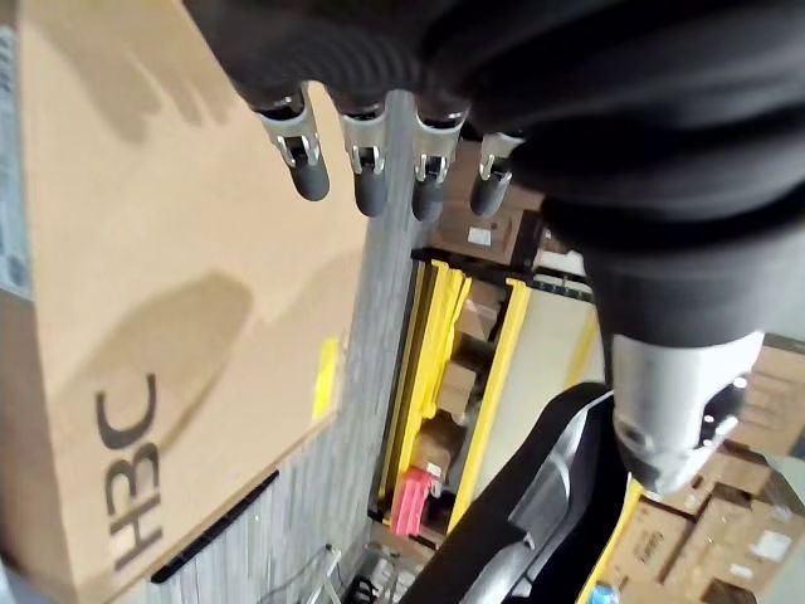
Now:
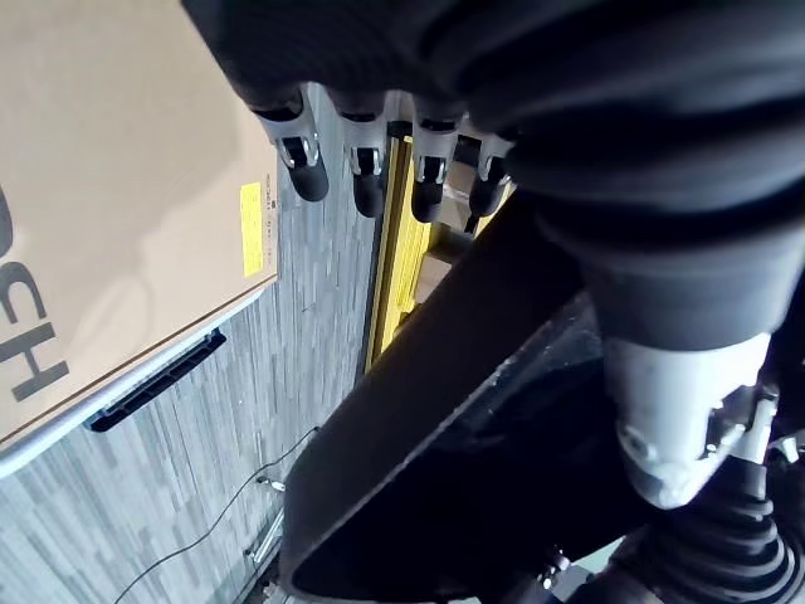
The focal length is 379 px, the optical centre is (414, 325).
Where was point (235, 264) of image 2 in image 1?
[306, 408]
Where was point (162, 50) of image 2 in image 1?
[287, 251]
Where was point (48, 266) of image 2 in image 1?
[172, 439]
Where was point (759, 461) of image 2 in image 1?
out of view
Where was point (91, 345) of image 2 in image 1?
[185, 506]
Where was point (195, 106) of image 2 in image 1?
[301, 286]
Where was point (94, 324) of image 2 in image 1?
[193, 485]
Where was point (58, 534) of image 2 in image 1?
out of view
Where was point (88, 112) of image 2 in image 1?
[229, 307]
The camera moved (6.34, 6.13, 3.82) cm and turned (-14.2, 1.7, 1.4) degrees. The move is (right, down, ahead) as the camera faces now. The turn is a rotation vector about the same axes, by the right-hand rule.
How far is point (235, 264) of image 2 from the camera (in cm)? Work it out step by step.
In image 1: (306, 408)
Lens distortion: small
With the camera's turn undone = (306, 408) rotated by (14.2, -1.7, -1.4) degrees = (297, 316)
Shift in x = 297 - 235 = 62 px
Pixels from centre = 297 - 414 = -117 px
Depth = (focal length * move right - pixels from centre * move ahead) / shift = (379 * 6.34 - (-117) * 3.82) / 62 = (2402.86 - (-446.94)) / 62 = 2849.8 / 62 = 46.0 cm
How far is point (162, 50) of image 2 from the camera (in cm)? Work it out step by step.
In image 1: (287, 251)
Lens distortion: small
With the camera's turn undone = (287, 251) rotated by (14.2, -1.7, -1.4) degrees = (260, 149)
Shift in y = 149 - 50 = 99 px
Pixels from centre = 149 - 325 = -176 px
Depth = (focal length * move down - pixels from centre * move ahead) / shift = (379 * 6.13 - (-176) * 3.82) / 99 = (2323.27 - (-672.32)) / 99 = 2995.59 / 99 = 30.3 cm
